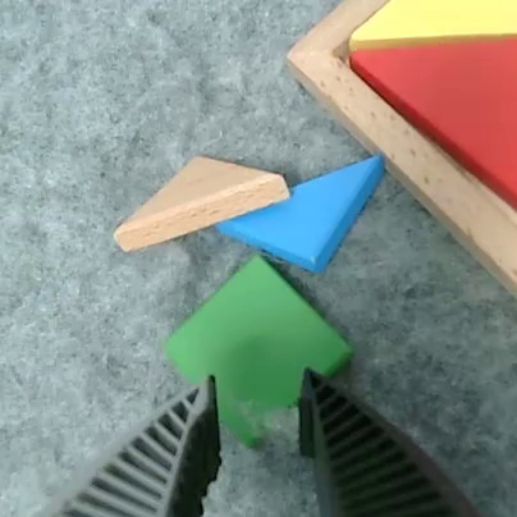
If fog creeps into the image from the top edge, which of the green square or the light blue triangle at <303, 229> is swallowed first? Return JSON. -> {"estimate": "the light blue triangle"}
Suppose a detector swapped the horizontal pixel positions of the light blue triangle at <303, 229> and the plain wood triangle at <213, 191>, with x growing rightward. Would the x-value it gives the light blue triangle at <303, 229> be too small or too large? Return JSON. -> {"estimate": "too small"}
